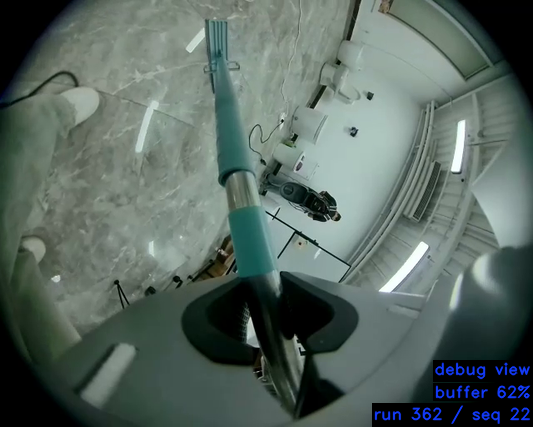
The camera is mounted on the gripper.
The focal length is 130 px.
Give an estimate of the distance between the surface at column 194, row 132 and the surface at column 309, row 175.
1.96 m
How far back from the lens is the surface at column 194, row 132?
0.51 m
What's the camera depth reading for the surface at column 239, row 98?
0.61 m
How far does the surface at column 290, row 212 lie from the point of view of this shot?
2.63 m
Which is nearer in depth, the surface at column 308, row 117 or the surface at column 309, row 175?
The surface at column 308, row 117
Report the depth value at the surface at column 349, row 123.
1.96 m
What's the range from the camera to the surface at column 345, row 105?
1.87 m
